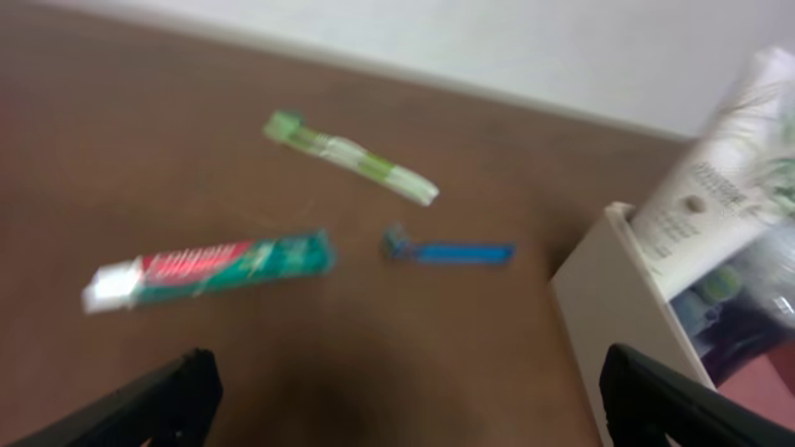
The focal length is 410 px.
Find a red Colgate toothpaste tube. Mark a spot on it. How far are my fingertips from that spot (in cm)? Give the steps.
Where the fingertips would meet: at (396, 367), depth ≈ 9.5 cm
Red Colgate toothpaste tube: at (162, 277), depth ≈ 24.8 cm
Ahead = object depth − fingertip depth = 24.8 − 9.5 = 15.3 cm
Right of the fingertips ≈ -14.7 cm
Down from the fingertips ≈ -0.1 cm
Straight-line distance = √(ahead² + right² + down²) = √(15.3² + (-14.7)² + (-0.1)²) = 21.2 cm
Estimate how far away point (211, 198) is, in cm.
32.7
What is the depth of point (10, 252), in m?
0.25
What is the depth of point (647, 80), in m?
0.59
